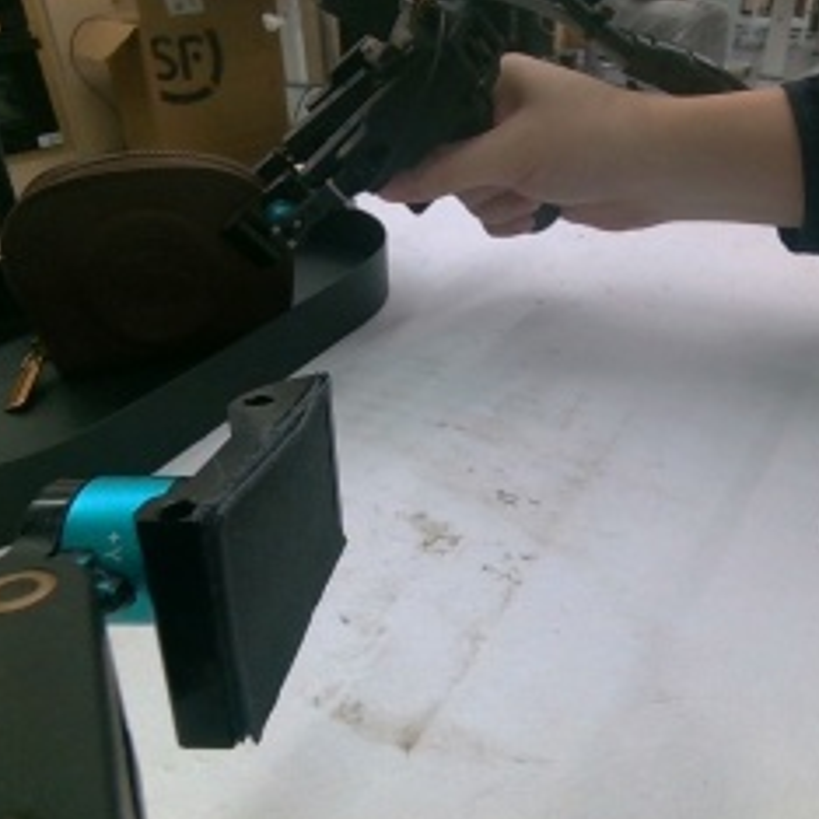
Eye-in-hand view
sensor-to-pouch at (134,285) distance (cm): 31.4
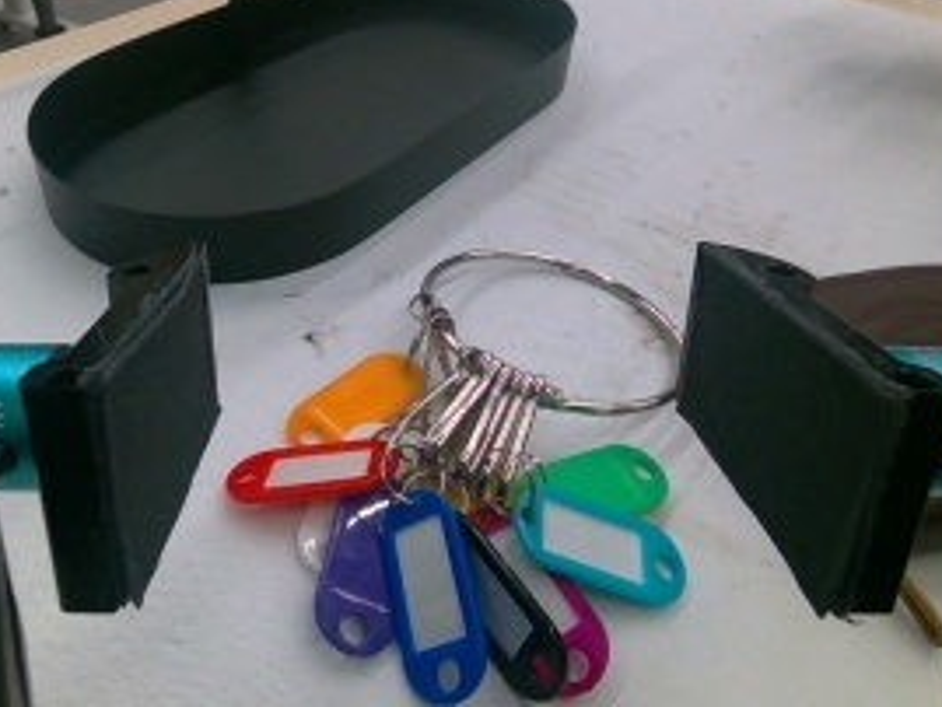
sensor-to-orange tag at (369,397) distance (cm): 23.3
